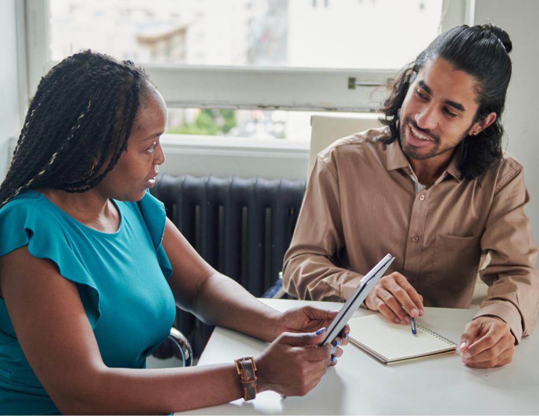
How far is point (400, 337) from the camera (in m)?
1.22
